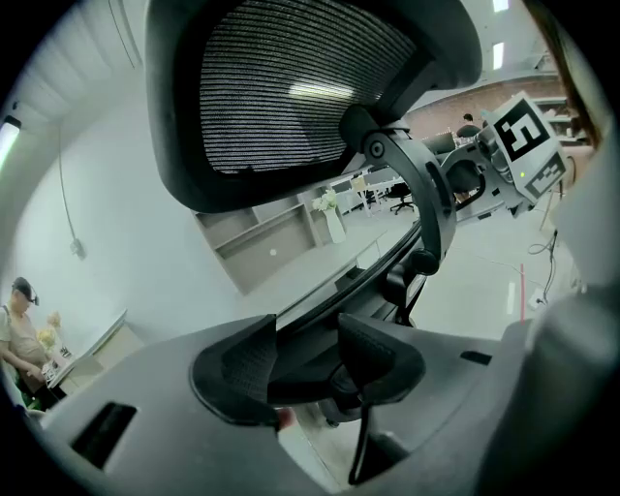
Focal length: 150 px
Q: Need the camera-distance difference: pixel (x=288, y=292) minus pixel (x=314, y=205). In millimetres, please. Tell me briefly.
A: -218 millimetres.
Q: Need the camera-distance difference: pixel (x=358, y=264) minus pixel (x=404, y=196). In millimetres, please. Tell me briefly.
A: -1687 millimetres.
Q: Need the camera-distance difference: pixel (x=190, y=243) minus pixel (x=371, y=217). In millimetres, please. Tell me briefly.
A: -2589 millimetres.
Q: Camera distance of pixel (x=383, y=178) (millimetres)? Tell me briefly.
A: 2601 millimetres from the camera.
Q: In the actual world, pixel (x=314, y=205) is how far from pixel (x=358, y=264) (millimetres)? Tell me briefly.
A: I get 465 millimetres.
